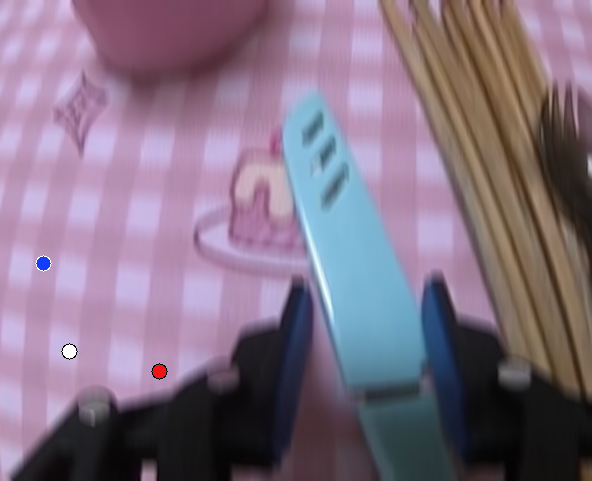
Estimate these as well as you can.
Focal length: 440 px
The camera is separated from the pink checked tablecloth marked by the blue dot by 5 in.
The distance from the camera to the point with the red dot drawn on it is 5 in.
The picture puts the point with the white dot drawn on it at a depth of 5 in.
